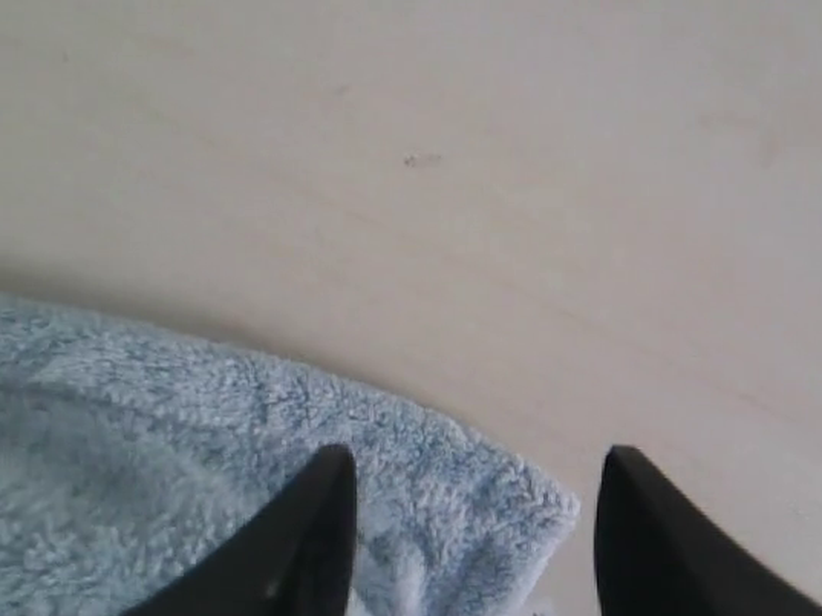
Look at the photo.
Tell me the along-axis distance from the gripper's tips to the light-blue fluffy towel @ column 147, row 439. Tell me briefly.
0.049 m from the fingertips.
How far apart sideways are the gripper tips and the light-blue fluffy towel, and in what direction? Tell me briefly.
Should be 0.076 m left.
